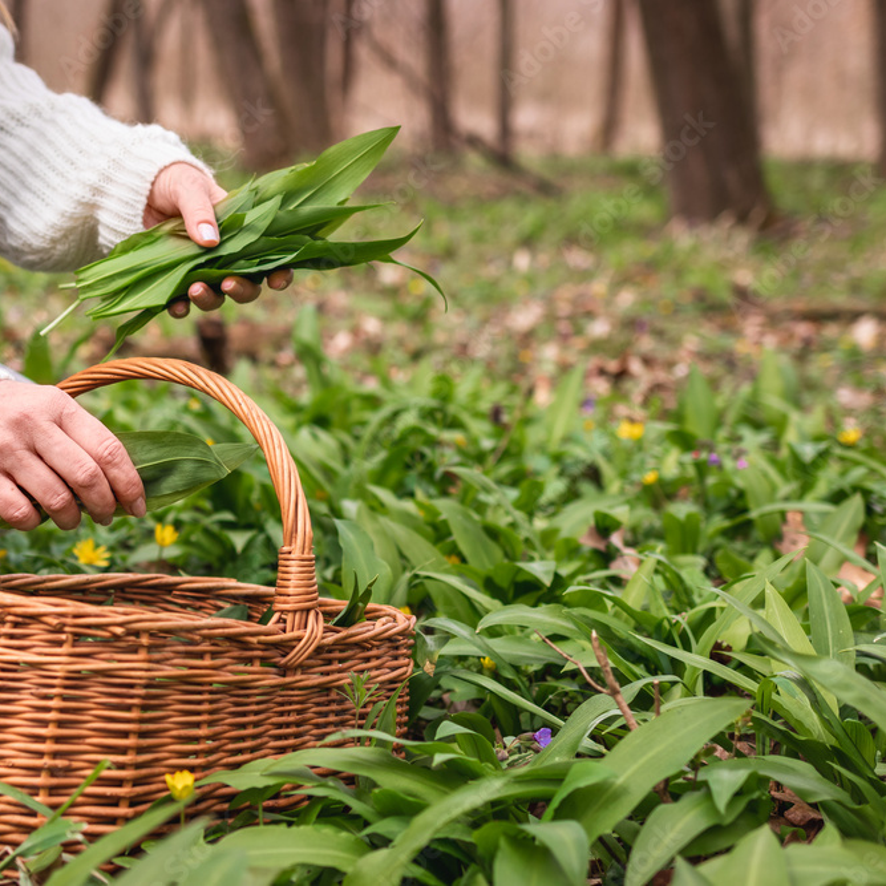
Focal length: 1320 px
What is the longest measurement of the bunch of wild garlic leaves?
11.0 inches end to end.
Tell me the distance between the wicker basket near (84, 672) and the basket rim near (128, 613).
About 1.6 inches.
